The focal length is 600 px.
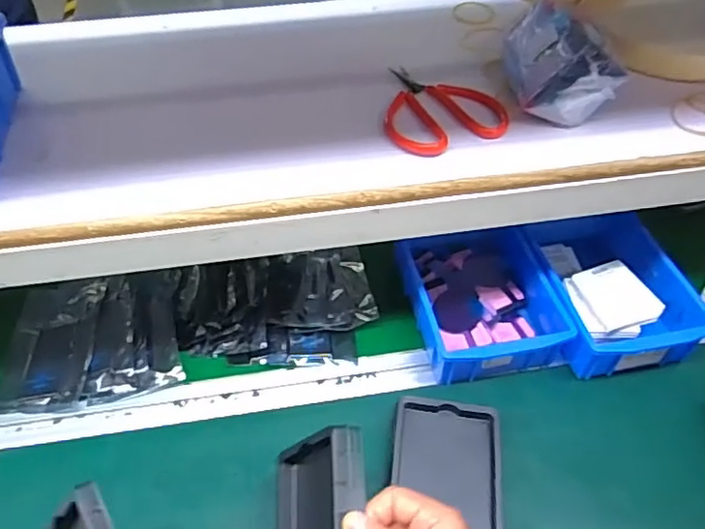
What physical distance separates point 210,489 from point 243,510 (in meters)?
0.04

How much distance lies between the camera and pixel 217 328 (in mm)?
611

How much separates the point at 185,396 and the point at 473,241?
1.178 feet

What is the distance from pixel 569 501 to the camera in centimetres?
52.3

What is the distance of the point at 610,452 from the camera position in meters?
0.56

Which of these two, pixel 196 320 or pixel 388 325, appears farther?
pixel 388 325

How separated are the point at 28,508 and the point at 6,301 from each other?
224 mm

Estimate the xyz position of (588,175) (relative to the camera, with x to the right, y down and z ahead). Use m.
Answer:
(0.185, -0.070, 0.477)

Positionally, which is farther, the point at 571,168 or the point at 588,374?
the point at 588,374

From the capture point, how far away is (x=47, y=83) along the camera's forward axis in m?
0.54

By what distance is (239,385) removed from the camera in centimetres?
59.9

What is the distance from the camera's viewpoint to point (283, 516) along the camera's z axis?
1.552ft

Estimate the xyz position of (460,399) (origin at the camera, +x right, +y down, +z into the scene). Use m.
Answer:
(0.100, 0.125, 0.567)

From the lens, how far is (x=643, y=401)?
0.60 metres

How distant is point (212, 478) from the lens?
53.3 centimetres

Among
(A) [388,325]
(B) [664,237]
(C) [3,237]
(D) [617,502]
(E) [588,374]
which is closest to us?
(C) [3,237]

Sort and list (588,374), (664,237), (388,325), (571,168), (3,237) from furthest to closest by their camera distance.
1. (664,237)
2. (388,325)
3. (588,374)
4. (571,168)
5. (3,237)

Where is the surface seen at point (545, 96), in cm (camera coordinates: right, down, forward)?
(15.2, -13.2, 47.6)

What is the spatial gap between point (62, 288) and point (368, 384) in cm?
34.7

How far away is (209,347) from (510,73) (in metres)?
0.39

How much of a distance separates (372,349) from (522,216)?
252 millimetres

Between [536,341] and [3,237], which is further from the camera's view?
[536,341]

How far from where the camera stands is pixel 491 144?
0.49 m
